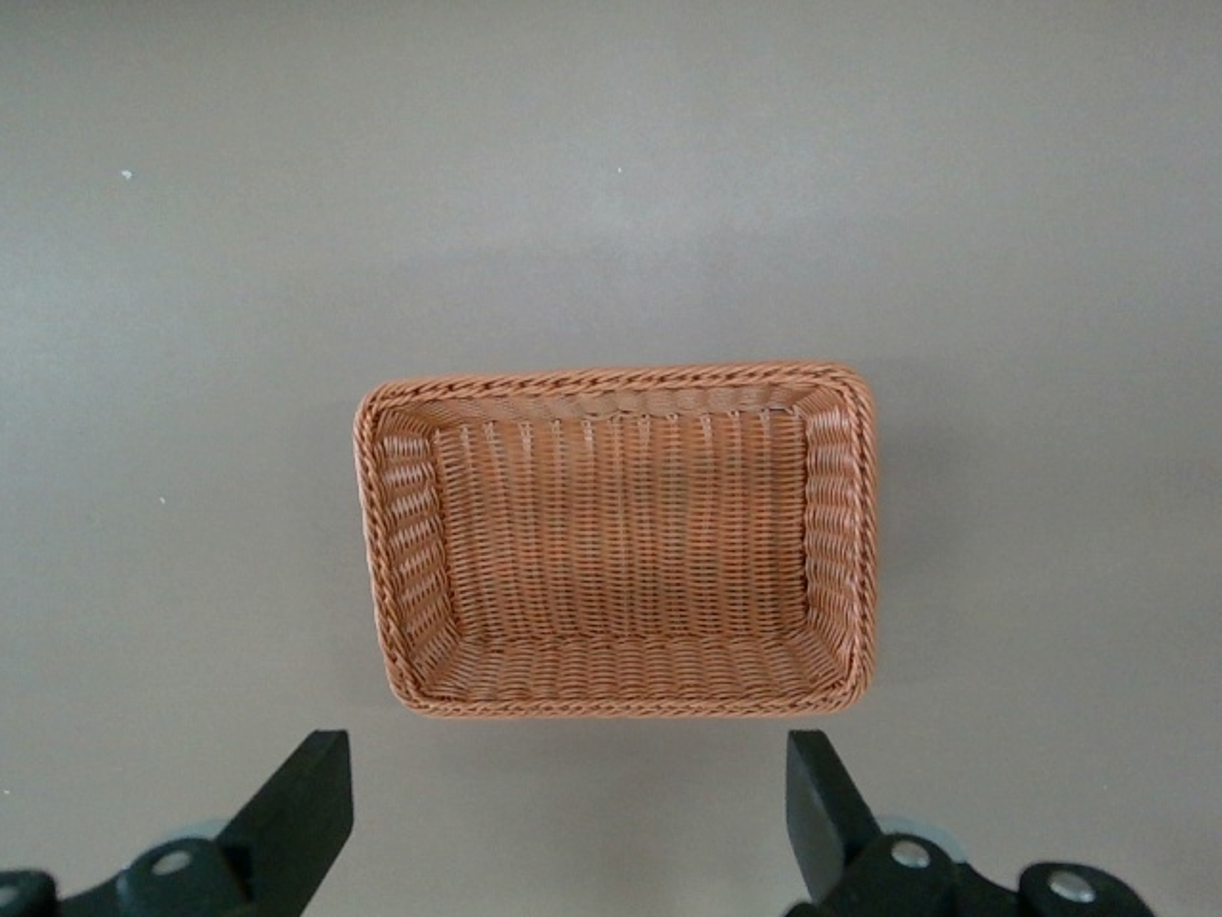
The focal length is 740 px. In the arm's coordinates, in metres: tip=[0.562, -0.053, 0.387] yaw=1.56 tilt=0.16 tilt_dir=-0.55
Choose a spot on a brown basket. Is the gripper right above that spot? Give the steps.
Brown basket: at (604, 543)
Where the gripper would land: (645, 436)
Gap right in the picture ≈ -0.032 m
Gap up in the picture ≈ -0.080 m
Picture right, in the arm's axes = (cos(yaw), sin(yaw)) = (cos(1.56), sin(1.56)) = (0.011, 1.000)
Picture up, in the arm's axes = (-sin(yaw), cos(yaw)) = (-1.000, 0.011)
Move = gap right × picture right + gap up × picture up = -0.032 × (0.011, 1.000) + (-0.080) × (-1.000, 0.011) = (0.080, -0.033) m
New position = tip + move = (0.562, -0.053) + (0.080, -0.033) = (0.642, -0.086) m
Distance to move = √(0.080² + (-0.033)²) = 0.087 m
Lined up (within 0.02 m)? 0.087 ≥ 0.02, so no
